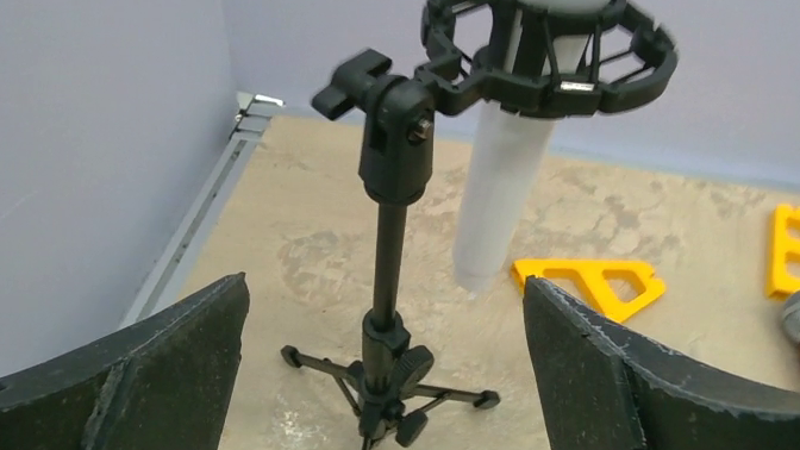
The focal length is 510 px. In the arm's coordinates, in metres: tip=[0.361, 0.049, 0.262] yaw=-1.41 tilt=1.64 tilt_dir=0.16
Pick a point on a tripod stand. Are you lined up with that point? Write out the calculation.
Tripod stand: at (391, 168)
Where the gripper would land if it went straight down: below the picture
Gap right in the picture ≈ 0.001 m
Gap up in the picture ≈ 0.028 m
Picture right, in the arm's axes = (cos(yaw), sin(yaw)) = (cos(-1.41), sin(-1.41)) = (0.160, -0.987)
Picture up, in the arm's axes = (-sin(yaw), cos(yaw)) = (0.987, 0.160)
Move = gap right × picture right + gap up × picture up = 0.001 × (0.160, -0.987) + 0.028 × (0.987, 0.160) = (0.028, 0.003) m
Target = tip + move = (0.361, 0.049) + (0.028, 0.003) = (0.389, 0.052) m
Distance to move = √(0.028² + 0.003²) = 0.028 m
Lined up (within 0.02 m)? 0.028 ≥ 0.02, so no
